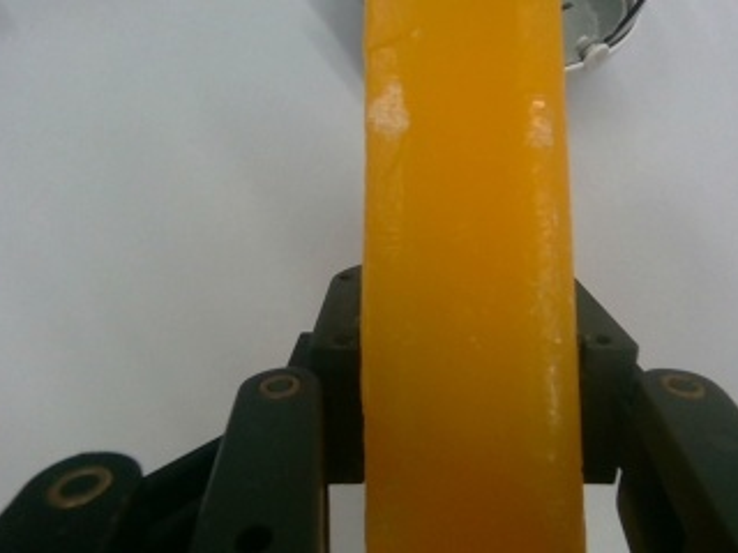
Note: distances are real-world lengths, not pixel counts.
Compute the norm of the vector from the point at (x=305, y=26) to the point at (x=312, y=54). -> 1.4 centimetres.
If I drew a straight line from the point at (x=171, y=217) to the orange bar at (x=469, y=266), how long would it be? -> 17.4 centimetres.
depth of the orange bar at (x=469, y=266) -> 6.9 centimetres.
